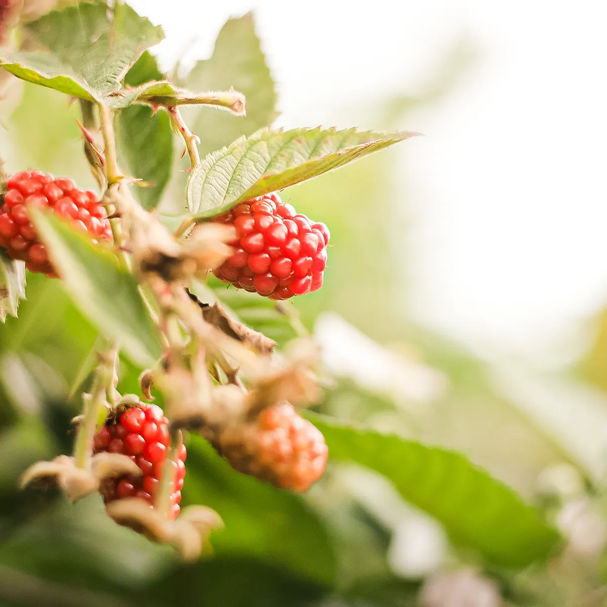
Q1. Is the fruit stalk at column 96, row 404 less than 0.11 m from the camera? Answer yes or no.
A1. no

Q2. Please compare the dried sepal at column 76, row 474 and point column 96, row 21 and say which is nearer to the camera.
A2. dried sepal at column 76, row 474

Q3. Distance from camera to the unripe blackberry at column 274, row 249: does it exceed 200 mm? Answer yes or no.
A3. no

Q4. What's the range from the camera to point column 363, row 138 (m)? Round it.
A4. 0.16

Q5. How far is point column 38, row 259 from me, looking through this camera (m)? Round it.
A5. 0.16

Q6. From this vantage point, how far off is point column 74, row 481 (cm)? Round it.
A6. 14

